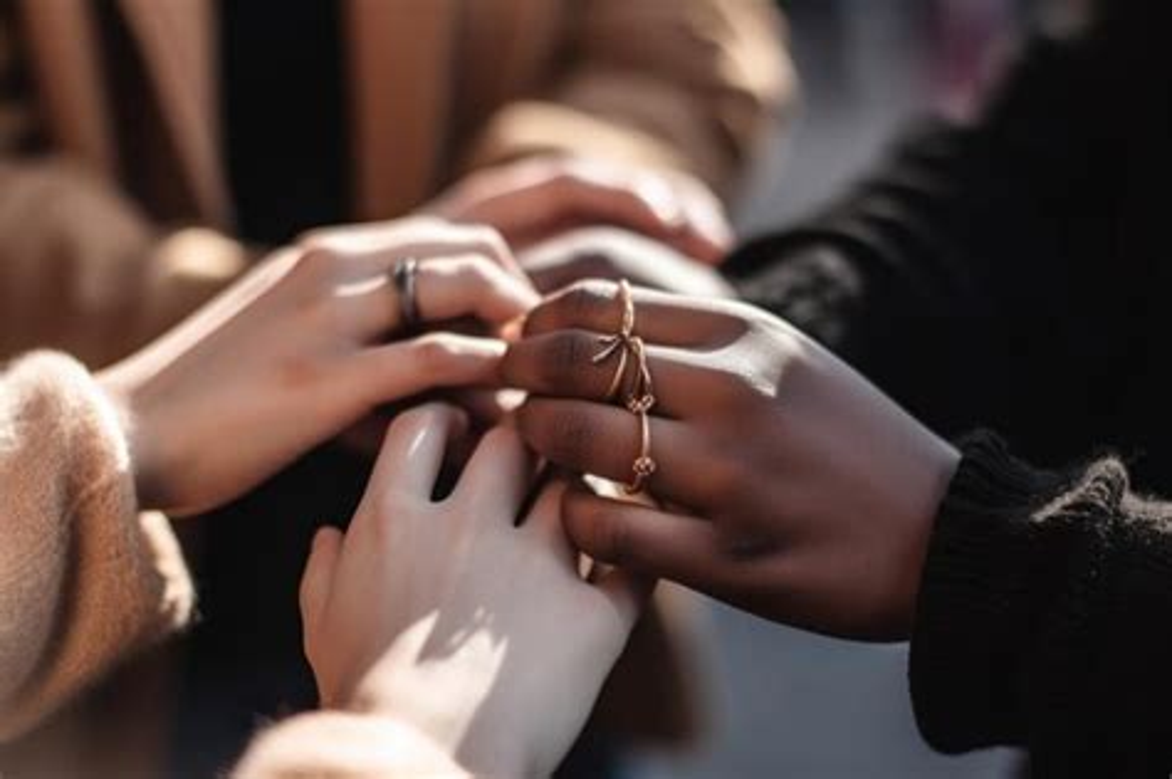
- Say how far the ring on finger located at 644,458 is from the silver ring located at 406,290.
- around 10.3cm
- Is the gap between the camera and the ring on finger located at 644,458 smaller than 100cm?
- yes
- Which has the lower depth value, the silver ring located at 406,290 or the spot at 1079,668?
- the spot at 1079,668
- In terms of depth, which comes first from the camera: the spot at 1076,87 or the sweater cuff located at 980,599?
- the sweater cuff located at 980,599
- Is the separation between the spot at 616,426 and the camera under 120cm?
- yes
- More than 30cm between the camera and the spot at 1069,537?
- yes
